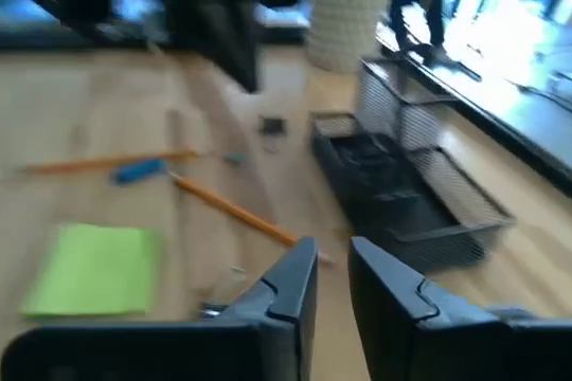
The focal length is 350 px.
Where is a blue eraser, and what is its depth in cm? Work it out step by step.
Location: (133, 173)
Opposite edges: (114, 178), (164, 163)
Apparent size = sqrt((164 - 114)^2 + (178 - 163)^2) = 52 px
Real size: about 4.8 cm
Distance = focal length * real size / apparent size = 350 * 4.8 / 52 = 32.3 cm
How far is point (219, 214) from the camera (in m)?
0.310
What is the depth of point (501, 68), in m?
3.086
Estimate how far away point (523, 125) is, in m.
2.334
